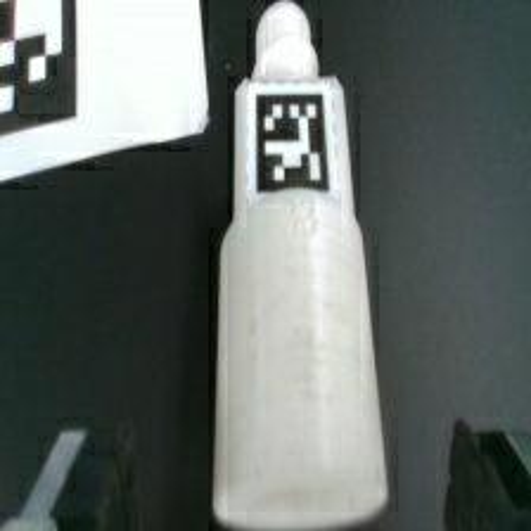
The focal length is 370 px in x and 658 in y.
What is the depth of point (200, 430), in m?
0.122
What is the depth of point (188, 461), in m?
0.120
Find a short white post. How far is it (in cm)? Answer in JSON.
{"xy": [297, 297], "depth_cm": 8.5}
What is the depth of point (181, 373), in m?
0.125
